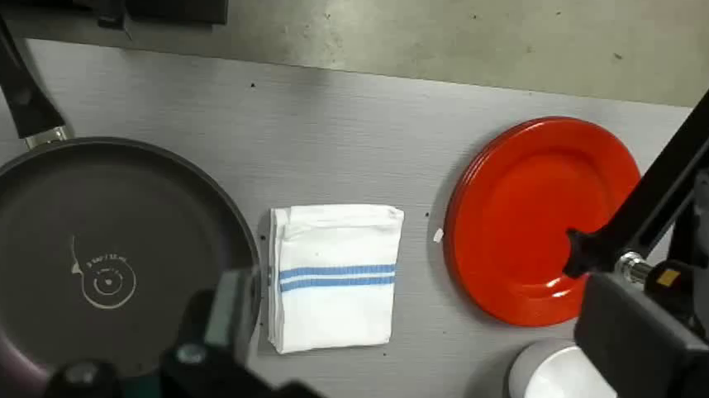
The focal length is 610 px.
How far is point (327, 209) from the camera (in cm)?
66.8
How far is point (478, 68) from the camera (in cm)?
158.8
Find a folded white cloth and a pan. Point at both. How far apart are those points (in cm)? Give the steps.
Folded white cloth: at (340, 283), depth ~ 68.4 cm
Pan: at (98, 225), depth ~ 62.9 cm
Difference across the image ~ 26.2 cm
Depth difference = 68.4 - 62.9 = 5.5 cm
Straight-line distance = sqrt(difference across the image**2 + depth difference**2) = sqrt(26.2**2 + 5.5**2) = 26.8 cm
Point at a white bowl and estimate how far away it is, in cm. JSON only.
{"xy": [566, 386], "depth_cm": 74.9}
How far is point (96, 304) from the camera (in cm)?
64.5
